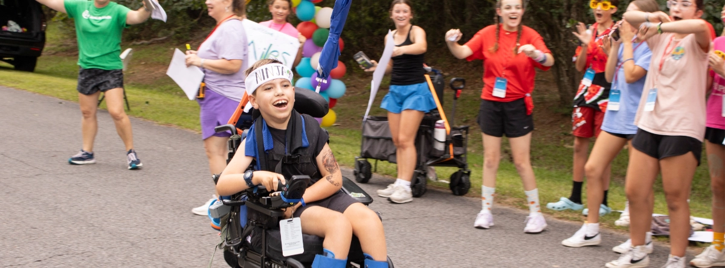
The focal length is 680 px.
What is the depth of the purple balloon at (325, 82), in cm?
860.9
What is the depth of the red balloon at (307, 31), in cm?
879.7
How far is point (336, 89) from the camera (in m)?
8.930
